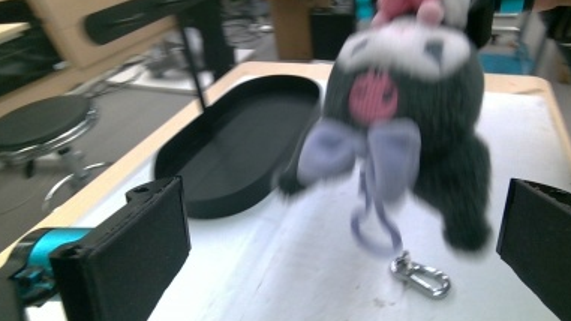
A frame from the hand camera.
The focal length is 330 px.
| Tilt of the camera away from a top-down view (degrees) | 53 |
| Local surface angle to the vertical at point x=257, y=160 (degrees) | 90 |
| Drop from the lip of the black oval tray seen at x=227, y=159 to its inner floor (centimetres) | 2.9 |
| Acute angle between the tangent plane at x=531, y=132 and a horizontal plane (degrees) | 0 |
